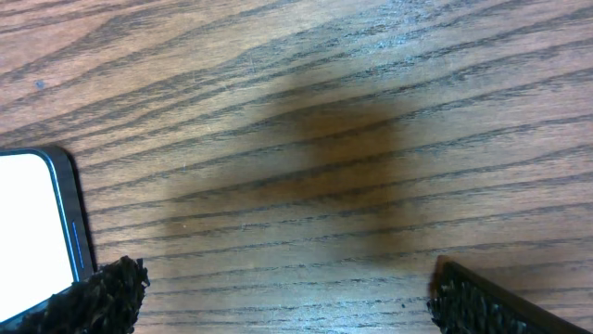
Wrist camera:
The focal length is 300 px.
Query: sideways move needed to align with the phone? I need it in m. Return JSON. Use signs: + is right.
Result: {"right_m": -0.092}
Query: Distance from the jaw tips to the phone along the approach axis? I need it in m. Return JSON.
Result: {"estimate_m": 0.014}
